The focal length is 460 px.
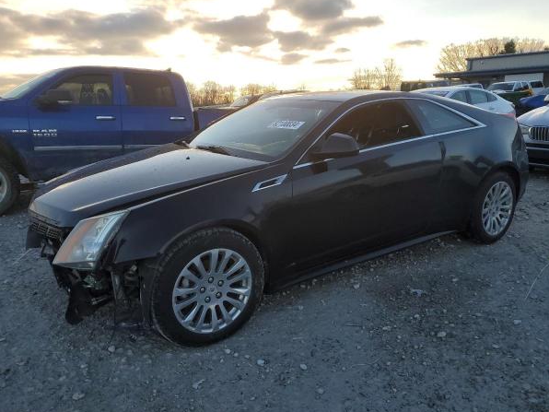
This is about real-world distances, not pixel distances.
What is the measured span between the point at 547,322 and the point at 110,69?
19.2ft

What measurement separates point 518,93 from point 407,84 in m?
6.91

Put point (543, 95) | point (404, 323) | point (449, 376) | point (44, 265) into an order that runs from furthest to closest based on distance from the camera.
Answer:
1. point (543, 95)
2. point (44, 265)
3. point (404, 323)
4. point (449, 376)

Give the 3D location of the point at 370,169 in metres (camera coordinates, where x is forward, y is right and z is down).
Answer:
(3.51, 0.74, -0.28)

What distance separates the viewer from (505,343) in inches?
114

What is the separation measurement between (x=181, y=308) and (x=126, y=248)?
1.64ft

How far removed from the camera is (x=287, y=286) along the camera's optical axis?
3262 mm

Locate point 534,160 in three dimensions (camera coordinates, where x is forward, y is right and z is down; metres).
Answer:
(7.26, 4.15, -0.72)

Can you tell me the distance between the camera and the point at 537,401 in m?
2.39

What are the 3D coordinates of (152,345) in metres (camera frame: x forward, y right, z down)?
(2.96, -0.79, 0.90)

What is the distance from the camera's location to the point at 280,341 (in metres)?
2.99

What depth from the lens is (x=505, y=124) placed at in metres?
4.53

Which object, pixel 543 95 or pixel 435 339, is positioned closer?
pixel 435 339

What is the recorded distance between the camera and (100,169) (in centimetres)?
355

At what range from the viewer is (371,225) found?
3578 millimetres

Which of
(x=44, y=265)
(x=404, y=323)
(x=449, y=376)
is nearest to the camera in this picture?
(x=449, y=376)

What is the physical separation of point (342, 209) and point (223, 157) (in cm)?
97

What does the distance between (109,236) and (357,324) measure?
1.74 m

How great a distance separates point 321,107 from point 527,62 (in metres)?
48.3

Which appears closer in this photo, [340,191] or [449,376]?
[449,376]

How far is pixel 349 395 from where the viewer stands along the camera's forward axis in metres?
2.47

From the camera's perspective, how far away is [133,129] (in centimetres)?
636

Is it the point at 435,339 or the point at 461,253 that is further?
the point at 461,253
